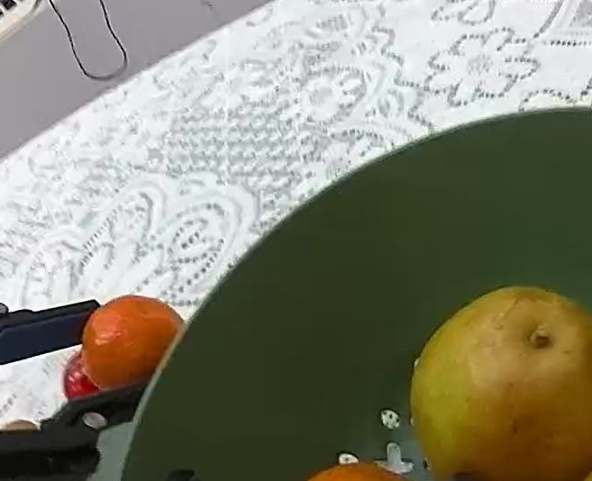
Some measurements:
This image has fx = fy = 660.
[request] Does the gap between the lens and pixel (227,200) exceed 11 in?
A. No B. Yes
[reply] B
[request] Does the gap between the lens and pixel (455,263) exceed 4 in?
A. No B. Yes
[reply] B
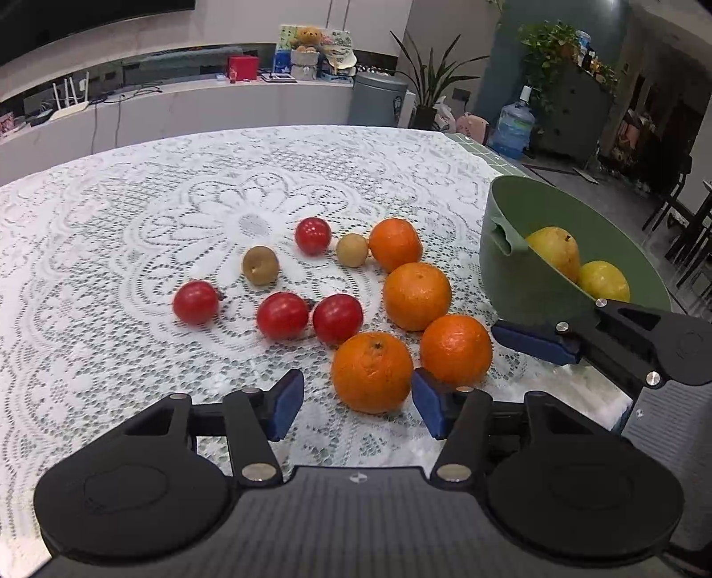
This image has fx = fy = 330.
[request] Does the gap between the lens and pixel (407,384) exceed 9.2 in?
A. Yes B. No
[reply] B
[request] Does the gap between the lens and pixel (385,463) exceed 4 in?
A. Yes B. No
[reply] A
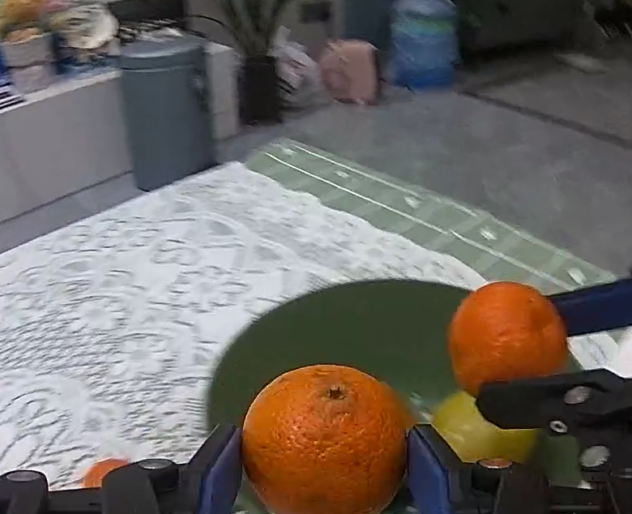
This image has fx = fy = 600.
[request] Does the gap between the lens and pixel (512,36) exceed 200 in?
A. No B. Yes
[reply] A
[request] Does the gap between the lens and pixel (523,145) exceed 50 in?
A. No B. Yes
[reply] B
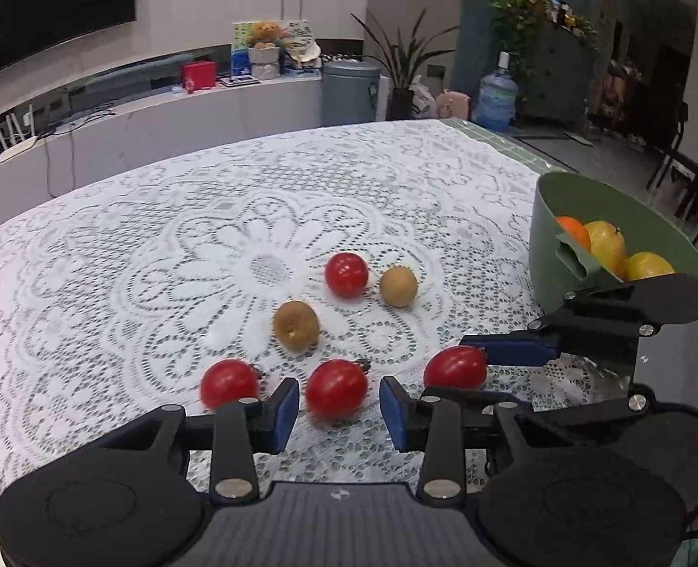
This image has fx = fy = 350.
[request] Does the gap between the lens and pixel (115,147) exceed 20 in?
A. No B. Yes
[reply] B
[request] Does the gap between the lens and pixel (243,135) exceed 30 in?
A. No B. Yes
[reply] B
